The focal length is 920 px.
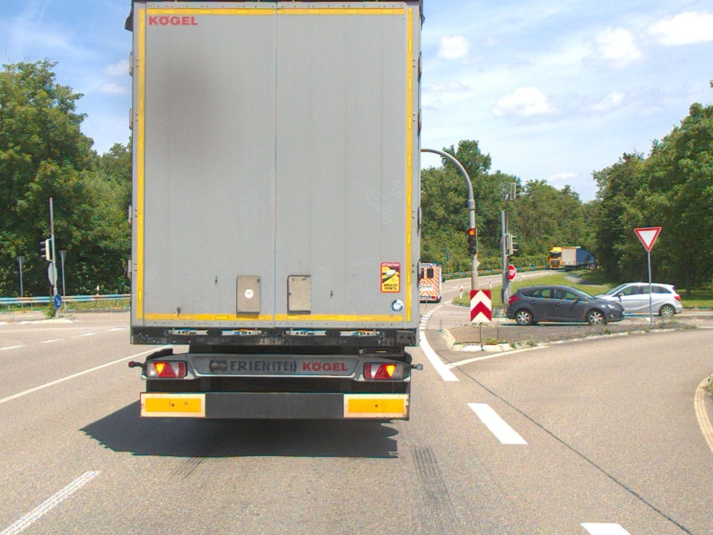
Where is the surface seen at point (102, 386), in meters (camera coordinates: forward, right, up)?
(14.16, -3.94, -1.76)

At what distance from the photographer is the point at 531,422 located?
10.3 metres

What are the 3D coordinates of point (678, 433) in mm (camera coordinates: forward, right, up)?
(9723, 3403, -1675)

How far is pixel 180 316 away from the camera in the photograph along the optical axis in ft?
26.1

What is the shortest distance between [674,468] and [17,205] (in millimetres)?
53227

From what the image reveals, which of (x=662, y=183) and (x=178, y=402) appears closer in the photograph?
(x=178, y=402)

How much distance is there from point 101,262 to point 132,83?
5425cm

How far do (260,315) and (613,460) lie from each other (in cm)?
333

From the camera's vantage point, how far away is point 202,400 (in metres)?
8.10

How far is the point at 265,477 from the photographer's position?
24.0 feet

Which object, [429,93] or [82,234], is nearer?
[429,93]

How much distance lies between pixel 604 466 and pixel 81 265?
181 ft

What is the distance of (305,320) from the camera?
7.96 m

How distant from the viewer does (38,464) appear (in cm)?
786

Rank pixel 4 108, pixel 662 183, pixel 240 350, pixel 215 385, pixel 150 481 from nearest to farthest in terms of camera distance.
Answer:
pixel 150 481
pixel 215 385
pixel 240 350
pixel 4 108
pixel 662 183

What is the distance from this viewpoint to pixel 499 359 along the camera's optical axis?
19.0m

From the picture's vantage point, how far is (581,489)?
6925mm

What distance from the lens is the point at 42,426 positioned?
10.0 metres

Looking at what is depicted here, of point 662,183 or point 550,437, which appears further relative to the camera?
point 662,183

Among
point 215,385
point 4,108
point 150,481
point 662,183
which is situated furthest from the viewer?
point 662,183

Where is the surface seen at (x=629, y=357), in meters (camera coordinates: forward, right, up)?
(19.62, 5.82, -1.82)

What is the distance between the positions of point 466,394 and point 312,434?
16.3ft

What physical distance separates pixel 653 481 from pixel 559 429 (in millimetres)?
2575
